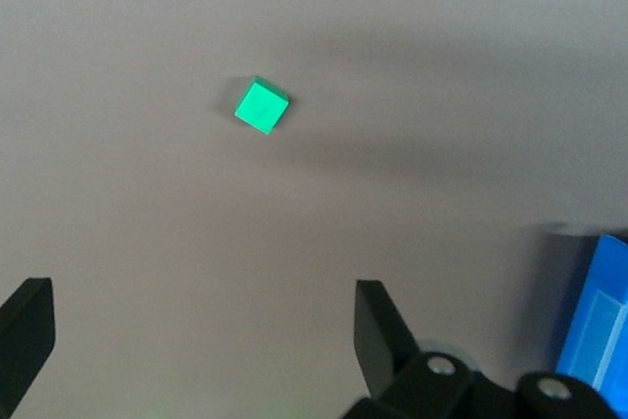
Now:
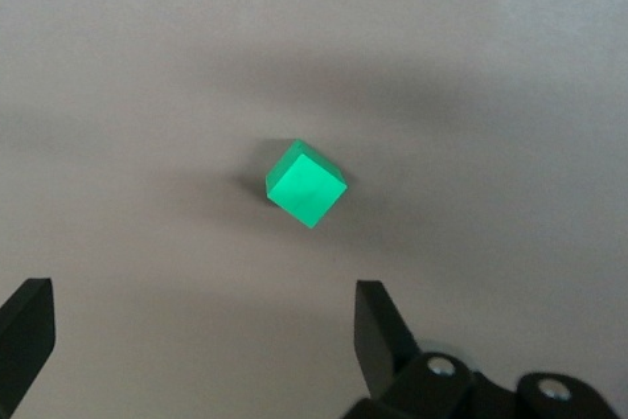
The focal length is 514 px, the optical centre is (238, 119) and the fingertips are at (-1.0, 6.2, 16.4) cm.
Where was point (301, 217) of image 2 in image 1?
[259, 126]
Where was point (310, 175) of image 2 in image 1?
[262, 97]
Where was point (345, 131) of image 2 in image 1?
[291, 66]
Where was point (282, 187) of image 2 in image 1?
[244, 107]
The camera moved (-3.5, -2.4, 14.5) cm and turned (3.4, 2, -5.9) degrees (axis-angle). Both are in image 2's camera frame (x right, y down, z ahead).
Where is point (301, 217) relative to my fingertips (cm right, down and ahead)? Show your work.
Match in image 1: (259, 126)
Lens distortion: small
With the camera's turn undone = (259, 126) rotated by (-3.4, -2, 5.9) degrees = (239, 158)
Disparity in x = 239 - 301 = -62 px
Pixels from centre = 239 - 238 = 1 px
Depth = (focal length × move right - pixels from centre × move ahead) / disparity = (514 × (-3.5) - 1 × 14.5) / (-62) = (-1799 - 14.5) / (-62) = -1813.5 / (-62) = 29.2 cm
Right of the camera = (x - centre x) × depth / focal length = (301 - 238) × 29.2 / 514 = 3.6 cm
Down from the camera = (y - centre y) × depth / focal length = (217 - 119) × 29.2 / 514 = 5.6 cm
Offset = (right, down, depth) - fingertips = (3.6, 5.6, 29.2) - (-1.0, 6.2, 16.4) = (4.6, -0.6, 12.8) cm
Would the fingertips close on that exact spot? no
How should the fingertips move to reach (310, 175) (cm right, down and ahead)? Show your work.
Match in image 1: (262, 97)
Lens distortion: small
With the camera's turn undone = (262, 97) rotated by (-3.4, -2, 5.9) degrees = (245, 129)
Disparity in x = 245 - 310 = -65 px
Pixels from centre = 245 - 238 = 7 px
Depth = (focal length × move right - pixels from centre × move ahead) / disparity = (514 × (-3.5) - 7 × 14.5) / (-65) = (-1799 - 101.5) / (-65) = -1900.5 / (-65) = 29.2 cm
Right of the camera = (x - centre x) × depth / focal length = (310 - 238) × 29.2 / 514 = 4.1 cm
Down from the camera = (y - centre y) × depth / focal length = (175 - 119) × 29.2 / 514 = 3.2 cm
Offset = (right, down, depth) - fingertips = (4.1, 3.2, 29.2) - (-1.0, 6.2, 16.4) = (5.1, -3.0, 12.8) cm
Would the fingertips close on that exact spot? no
